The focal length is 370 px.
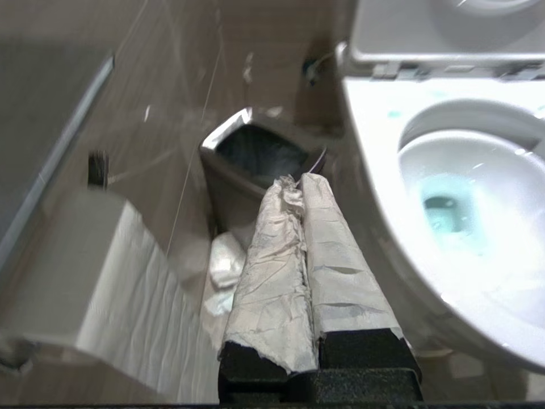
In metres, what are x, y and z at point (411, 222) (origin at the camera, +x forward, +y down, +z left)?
(0.477, 0.023, -0.179)

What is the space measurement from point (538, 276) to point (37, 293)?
632 mm

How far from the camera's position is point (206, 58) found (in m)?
0.846

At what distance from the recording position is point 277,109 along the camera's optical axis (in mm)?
1157

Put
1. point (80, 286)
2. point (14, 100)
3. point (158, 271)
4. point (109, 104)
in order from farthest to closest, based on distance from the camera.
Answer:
1. point (109, 104)
2. point (158, 271)
3. point (80, 286)
4. point (14, 100)

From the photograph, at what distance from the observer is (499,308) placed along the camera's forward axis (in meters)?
0.406

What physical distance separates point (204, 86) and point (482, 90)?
55.2 centimetres

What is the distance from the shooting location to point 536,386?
2.368ft

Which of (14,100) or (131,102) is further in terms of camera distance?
(131,102)

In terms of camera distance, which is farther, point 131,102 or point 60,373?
point 131,102

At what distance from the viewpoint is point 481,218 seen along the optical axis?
26.34 inches

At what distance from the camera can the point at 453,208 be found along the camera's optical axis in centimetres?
71.5

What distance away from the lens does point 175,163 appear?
647 millimetres

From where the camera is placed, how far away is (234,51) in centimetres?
101.0

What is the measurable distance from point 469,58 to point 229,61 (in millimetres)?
634

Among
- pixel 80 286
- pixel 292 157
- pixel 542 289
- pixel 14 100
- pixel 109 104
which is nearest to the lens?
pixel 14 100

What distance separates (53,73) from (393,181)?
17.21 inches

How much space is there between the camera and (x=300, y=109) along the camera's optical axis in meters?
1.152

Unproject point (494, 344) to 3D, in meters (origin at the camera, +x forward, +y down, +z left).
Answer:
(0.390, 0.147, -0.234)

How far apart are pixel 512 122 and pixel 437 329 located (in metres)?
0.377

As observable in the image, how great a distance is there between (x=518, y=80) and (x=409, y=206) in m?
0.351

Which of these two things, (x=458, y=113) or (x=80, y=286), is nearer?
(x=80, y=286)

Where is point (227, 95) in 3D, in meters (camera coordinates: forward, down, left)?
(1.100, -0.325, 0.133)
